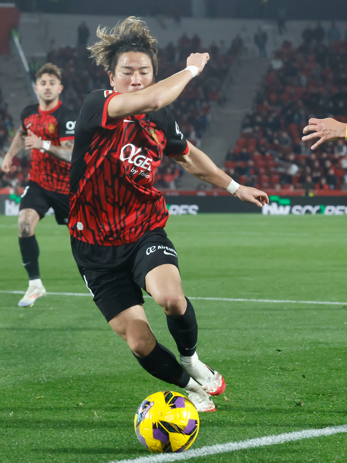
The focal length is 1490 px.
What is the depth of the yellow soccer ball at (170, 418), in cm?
703.5
